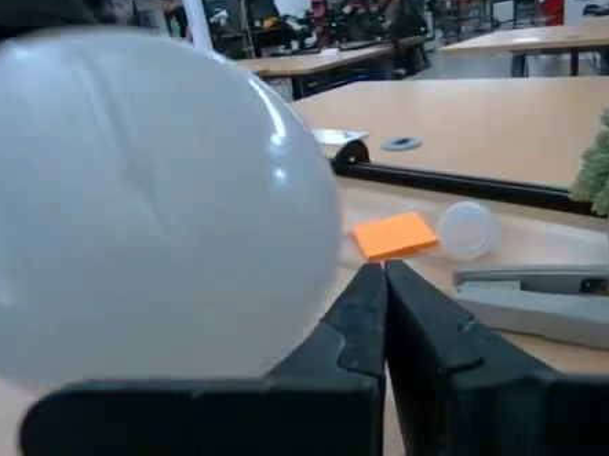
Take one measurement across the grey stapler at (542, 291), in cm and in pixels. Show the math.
Real span: about 5.3 cm
Edge pixels: (542, 266), (542, 336)
Span in pixels = 336 - 266 = 70 px
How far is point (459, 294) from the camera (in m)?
0.338
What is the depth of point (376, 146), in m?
0.836
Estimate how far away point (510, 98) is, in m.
1.027
